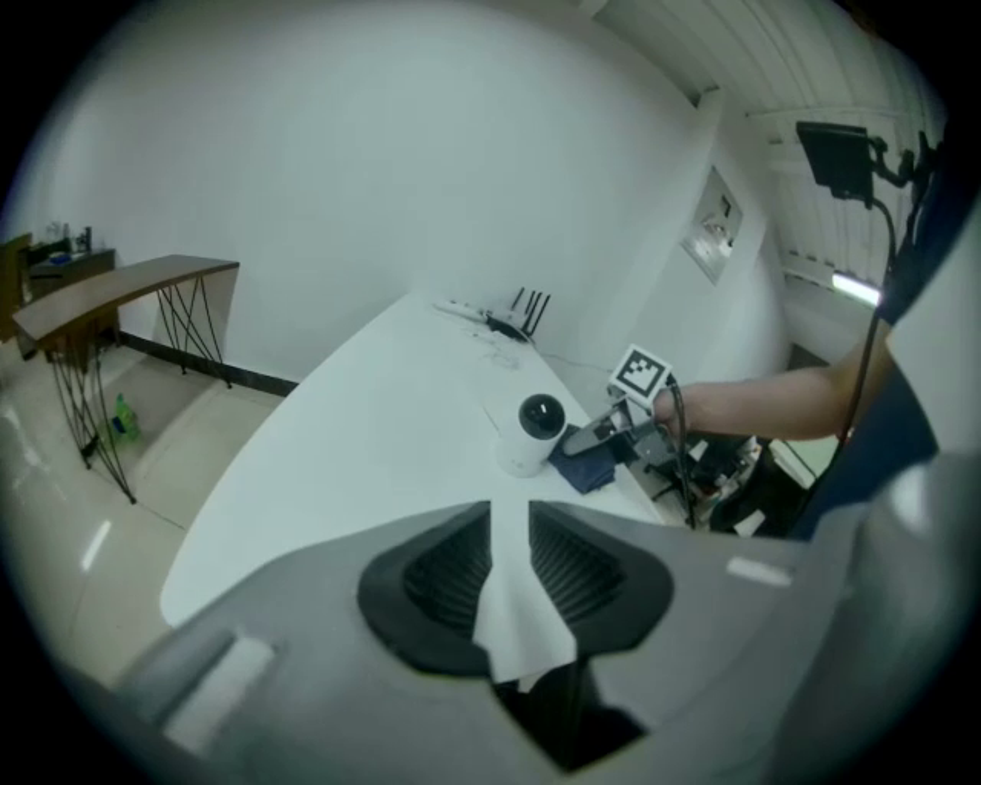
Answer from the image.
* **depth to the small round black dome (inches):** 10.3
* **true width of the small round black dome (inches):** 2.1
